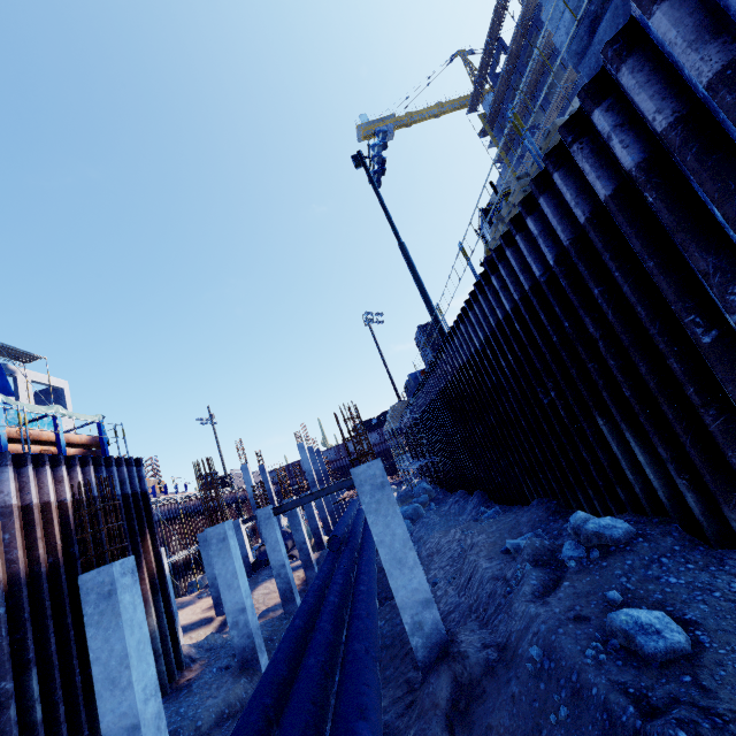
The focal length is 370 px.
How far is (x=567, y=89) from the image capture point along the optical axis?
108 ft

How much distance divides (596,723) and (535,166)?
27.9 ft

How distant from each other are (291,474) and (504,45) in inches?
2466

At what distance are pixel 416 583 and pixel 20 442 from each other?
1107cm

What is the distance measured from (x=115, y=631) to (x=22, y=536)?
4.13 metres

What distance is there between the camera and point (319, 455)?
40938 millimetres

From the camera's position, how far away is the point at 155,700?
6254 mm

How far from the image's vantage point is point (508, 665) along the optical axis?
5.01m

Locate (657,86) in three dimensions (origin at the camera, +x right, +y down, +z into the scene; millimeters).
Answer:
(2981, -2898, 3793)

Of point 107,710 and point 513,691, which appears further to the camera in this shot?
point 107,710

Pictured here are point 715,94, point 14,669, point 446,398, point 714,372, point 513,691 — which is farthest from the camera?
point 446,398

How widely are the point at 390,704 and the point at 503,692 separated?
2784 mm

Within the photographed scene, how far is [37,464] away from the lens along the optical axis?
362 inches

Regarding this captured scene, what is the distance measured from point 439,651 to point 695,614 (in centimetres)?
364

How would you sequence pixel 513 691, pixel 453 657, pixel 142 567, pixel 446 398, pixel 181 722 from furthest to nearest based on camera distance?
pixel 446 398
pixel 142 567
pixel 181 722
pixel 453 657
pixel 513 691

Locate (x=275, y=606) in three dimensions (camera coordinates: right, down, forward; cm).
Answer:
(-469, 1210, 1866)

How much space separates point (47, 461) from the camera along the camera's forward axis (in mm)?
9391

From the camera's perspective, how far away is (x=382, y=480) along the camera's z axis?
671 cm

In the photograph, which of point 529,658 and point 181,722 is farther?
point 181,722

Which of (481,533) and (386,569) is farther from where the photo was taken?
(481,533)

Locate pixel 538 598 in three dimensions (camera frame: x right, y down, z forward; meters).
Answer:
(2.61, 3.52, 5.62)

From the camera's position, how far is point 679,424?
16.2 ft

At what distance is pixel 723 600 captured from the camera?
4145 mm
